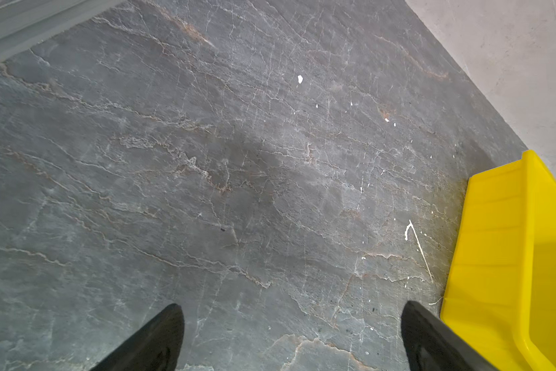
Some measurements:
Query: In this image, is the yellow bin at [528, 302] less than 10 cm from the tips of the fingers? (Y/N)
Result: N.
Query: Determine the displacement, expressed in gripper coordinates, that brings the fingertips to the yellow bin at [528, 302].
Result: Right: 20.8 cm; down: 7.9 cm; forward: 7.2 cm.
